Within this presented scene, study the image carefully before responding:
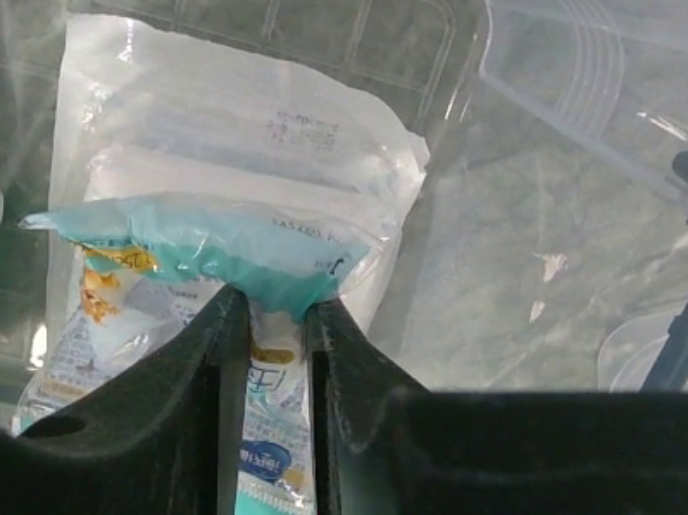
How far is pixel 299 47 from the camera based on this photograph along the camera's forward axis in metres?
0.169

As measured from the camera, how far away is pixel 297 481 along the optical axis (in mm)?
150

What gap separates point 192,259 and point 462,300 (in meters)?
0.101

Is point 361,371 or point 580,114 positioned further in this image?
point 580,114

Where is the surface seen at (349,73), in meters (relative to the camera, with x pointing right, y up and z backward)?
(0.001, 0.048, -0.174)

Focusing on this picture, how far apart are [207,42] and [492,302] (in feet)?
0.372

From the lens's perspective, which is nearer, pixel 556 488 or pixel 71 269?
pixel 556 488

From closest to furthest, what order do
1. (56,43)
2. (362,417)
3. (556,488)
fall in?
1. (556,488)
2. (362,417)
3. (56,43)

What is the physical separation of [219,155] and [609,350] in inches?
5.52

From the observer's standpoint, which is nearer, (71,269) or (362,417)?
(362,417)

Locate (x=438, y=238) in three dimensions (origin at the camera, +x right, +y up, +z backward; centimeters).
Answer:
(2.7, 0.6, -19.8)

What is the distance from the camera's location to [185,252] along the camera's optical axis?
5.21 inches

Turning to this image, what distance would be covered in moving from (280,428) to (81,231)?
0.193ft

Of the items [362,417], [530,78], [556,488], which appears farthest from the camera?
[530,78]

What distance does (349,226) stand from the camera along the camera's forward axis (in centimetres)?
14.1

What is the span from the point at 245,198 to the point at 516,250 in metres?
0.086

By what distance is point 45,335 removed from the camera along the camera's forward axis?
0.194 metres

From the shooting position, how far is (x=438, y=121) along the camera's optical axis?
0.183m

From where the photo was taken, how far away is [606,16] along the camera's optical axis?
176mm

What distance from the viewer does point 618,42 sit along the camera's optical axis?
0.590ft

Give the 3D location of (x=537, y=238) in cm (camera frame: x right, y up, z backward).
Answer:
(5.7, 0.6, -20.3)

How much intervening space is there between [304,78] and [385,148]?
0.088ft

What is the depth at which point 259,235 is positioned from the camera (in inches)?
5.21
